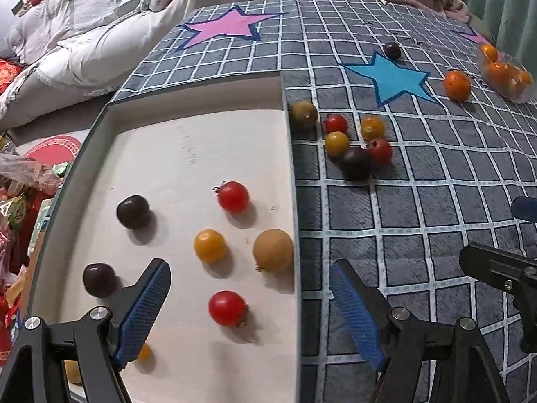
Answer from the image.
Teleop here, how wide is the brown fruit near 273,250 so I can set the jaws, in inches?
1.0 inches
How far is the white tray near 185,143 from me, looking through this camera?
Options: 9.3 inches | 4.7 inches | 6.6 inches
9.3 inches
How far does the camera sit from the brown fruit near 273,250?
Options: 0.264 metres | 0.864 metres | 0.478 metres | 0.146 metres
0.146 metres
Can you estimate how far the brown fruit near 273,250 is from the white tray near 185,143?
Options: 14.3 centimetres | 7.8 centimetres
14.3 centimetres
